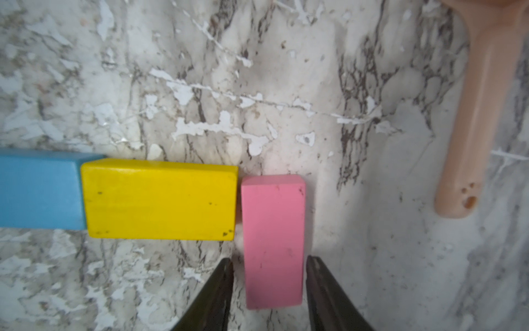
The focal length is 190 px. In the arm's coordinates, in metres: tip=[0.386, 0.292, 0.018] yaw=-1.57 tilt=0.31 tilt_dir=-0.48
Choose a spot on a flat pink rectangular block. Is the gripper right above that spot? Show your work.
Flat pink rectangular block: pixel (273, 229)
Going straight down, the gripper lands at: (266, 270)
Error right in the image ~ 0.001 m
Error up in the image ~ 0.025 m
Image right, in the arm's axes = (cos(yaw), sin(yaw)) = (cos(-1.57), sin(-1.57)) = (0.001, -1.000)
Image up, in the arm's axes = (-sin(yaw), cos(yaw)) = (1.000, 0.001)
Move = error right * image right + error up * image up = 0.001 * (0.001, -1.000) + 0.025 * (1.000, 0.001) = (0.025, -0.001) m
New position = tip + move = (0.386, 0.292) + (0.025, -0.001) = (0.411, 0.291) m
Length of the move = sqrt(0.025**2 + (-0.001)**2) = 0.025 m
Lined up (within 0.02 m)? 0.025 >= 0.02, so no
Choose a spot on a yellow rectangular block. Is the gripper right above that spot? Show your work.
Yellow rectangular block: pixel (159, 198)
Going straight down, the gripper lands at: (266, 270)
Error right in the image ~ -0.046 m
Error up in the image ~ 0.040 m
Image right, in the arm's axes = (cos(yaw), sin(yaw)) = (cos(-1.57), sin(-1.57)) = (0.001, -1.000)
Image up, in the arm's axes = (-sin(yaw), cos(yaw)) = (1.000, 0.001)
Move = error right * image right + error up * image up = -0.046 * (0.001, -1.000) + 0.040 * (1.000, 0.001) = (0.040, 0.046) m
New position = tip + move = (0.386, 0.292) + (0.040, 0.046) = (0.426, 0.338) m
Length of the move = sqrt(0.040**2 + 0.046**2) = 0.061 m
Lined up (within 0.02 m)? 0.061 >= 0.02, so no
